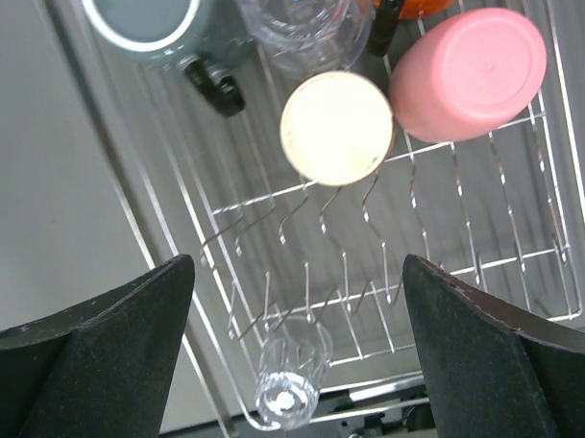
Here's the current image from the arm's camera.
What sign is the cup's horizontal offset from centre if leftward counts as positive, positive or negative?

Negative.

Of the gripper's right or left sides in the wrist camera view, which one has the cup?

Right.

